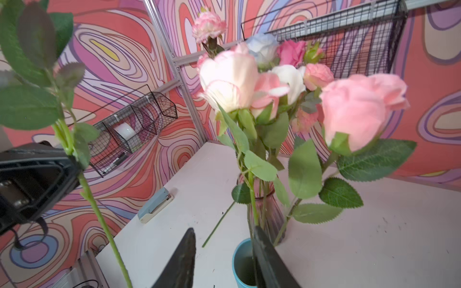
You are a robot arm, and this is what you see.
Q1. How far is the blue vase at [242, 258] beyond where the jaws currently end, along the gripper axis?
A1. 11.6cm

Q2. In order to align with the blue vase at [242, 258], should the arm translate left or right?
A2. right

